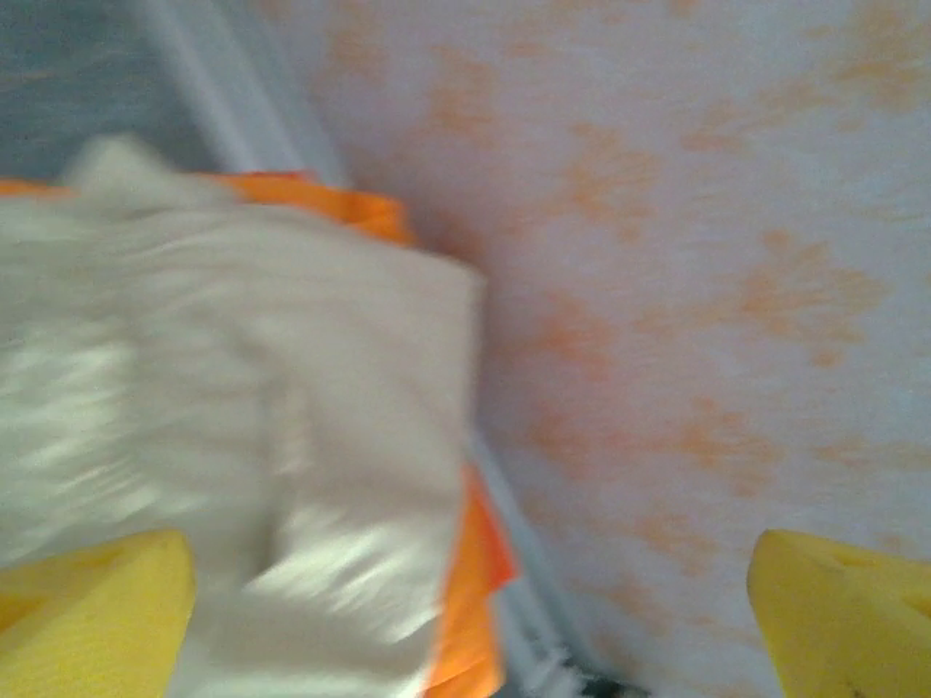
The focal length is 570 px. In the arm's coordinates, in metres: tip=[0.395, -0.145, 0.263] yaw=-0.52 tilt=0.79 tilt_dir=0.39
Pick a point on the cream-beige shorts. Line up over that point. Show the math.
Cream-beige shorts: at (220, 436)
Going straight down, the gripper lands at: (278, 485)
Error right in the image ~ -0.020 m
Error up in the image ~ 0.017 m
Image right, in the arm's axes = (cos(yaw), sin(yaw)) = (cos(-0.52), sin(-0.52)) = (0.868, -0.497)
Image up, in the arm's axes = (-sin(yaw), cos(yaw)) = (0.497, 0.868)
Move = error right * image right + error up * image up = -0.020 * (0.868, -0.497) + 0.017 * (0.497, 0.868) = (-0.009, 0.025) m
Goal = tip + move = (0.395, -0.145) + (-0.009, 0.025) = (0.386, -0.120) m
Distance to move = sqrt((-0.009)**2 + 0.025**2) = 0.027 m
Lined up before moving (within 0.02 m)? 0.027 >= 0.02, so no
